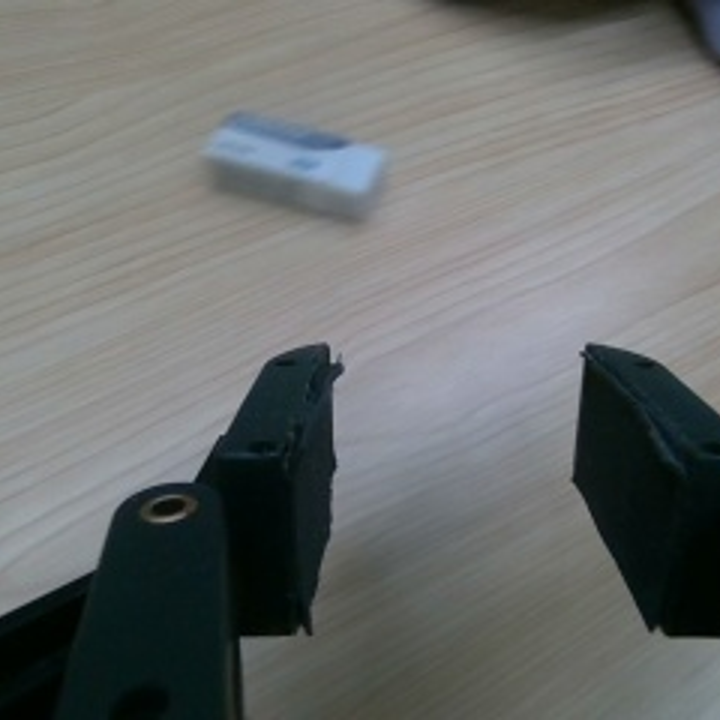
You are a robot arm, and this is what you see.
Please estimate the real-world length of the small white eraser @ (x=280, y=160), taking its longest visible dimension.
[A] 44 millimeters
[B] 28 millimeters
A
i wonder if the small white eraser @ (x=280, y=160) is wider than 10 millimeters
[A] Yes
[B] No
A
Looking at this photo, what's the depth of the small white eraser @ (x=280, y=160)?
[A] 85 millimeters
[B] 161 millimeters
B
